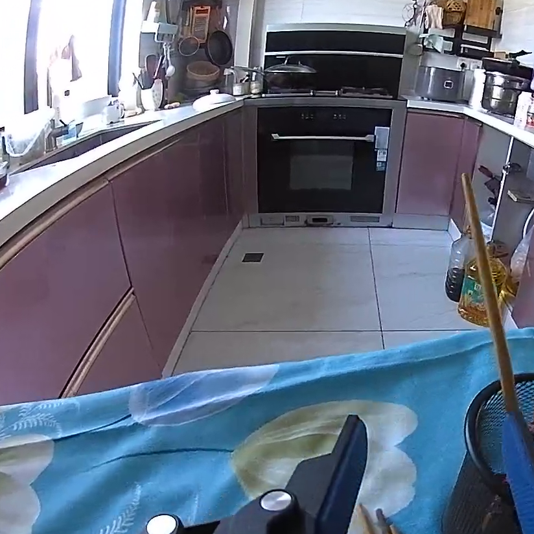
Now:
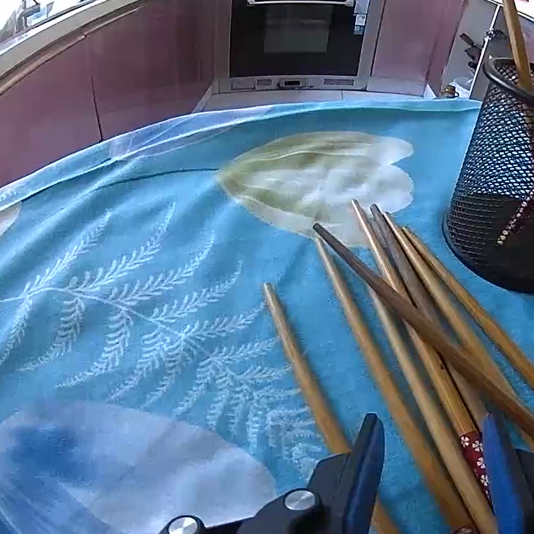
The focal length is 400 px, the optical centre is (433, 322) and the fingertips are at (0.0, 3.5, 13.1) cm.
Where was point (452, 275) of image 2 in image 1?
out of view
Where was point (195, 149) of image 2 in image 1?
[209, 424]
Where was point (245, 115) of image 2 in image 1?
[254, 381]
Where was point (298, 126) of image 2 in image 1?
[304, 396]
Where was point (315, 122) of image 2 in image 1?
[320, 391]
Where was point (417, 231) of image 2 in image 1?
out of view
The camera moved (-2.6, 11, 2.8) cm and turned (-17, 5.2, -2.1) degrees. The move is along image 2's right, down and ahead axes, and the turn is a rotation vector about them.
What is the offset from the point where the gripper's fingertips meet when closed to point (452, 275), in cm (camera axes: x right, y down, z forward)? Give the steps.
In image 1: out of view, so can't triangulate
Estimated depth ≈ 19.7 cm
Right of the camera = (x − centre x) × depth ÷ focal length = (452 − 433) × 19.7 ÷ 400 = 0.9 cm
Down from the camera = (y − centre y) × depth ÷ focal length = (275 − 322) × 19.7 ÷ 400 = -2.3 cm
Offset = (right, down, depth) − fingertips = (0.9, -2.3, 19.7) − (0.0, 3.5, 13.1) = (0.9, -5.8, 6.6) cm
Would the fingertips close on that exact spot? no
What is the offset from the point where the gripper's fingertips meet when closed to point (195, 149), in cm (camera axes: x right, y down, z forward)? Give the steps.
In image 1: (209, 424)
Lens distortion: too large to triangulate
Estimated depth ≈ 21.5 cm
Right of the camera ≈ -16.0 cm
Down from the camera ≈ -11.6 cm
Offset = (right, down, depth) − fingertips = (-16.0, -11.6, 21.5) − (0.0, 3.5, 13.1) = (-16.0, -15.1, 8.4) cm
Would the fingertips close on that exact spot? no
